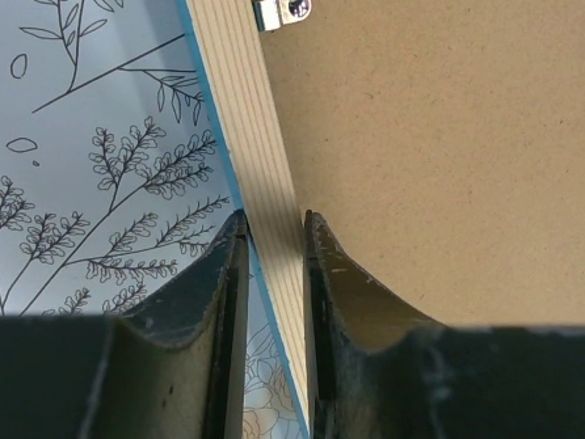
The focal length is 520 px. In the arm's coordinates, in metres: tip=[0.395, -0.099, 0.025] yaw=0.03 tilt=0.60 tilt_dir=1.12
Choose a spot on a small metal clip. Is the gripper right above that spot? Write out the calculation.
Small metal clip: pixel (289, 8)
Going straight down, the gripper lands at: (276, 227)
Offset right in the picture ~ 0.005 m
Offset up in the picture ~ 0.061 m
Picture right, in the arm's axes = (cos(yaw), sin(yaw)) = (cos(0.03), sin(0.03)) = (1.000, 0.030)
Picture up, in the arm's axes = (-sin(yaw), cos(yaw)) = (-0.030, 1.000)
Move = offset right * picture right + offset up * picture up = 0.005 * (1.000, 0.030) + 0.061 * (-0.030, 1.000) = (0.003, 0.061) m
Target = tip + move = (0.395, -0.099) + (0.003, 0.061) = (0.398, -0.038) m
Length of the move = sqrt(0.003**2 + 0.061**2) = 0.061 m
Lined up (within 0.02 m)? 0.061 >= 0.02, so no
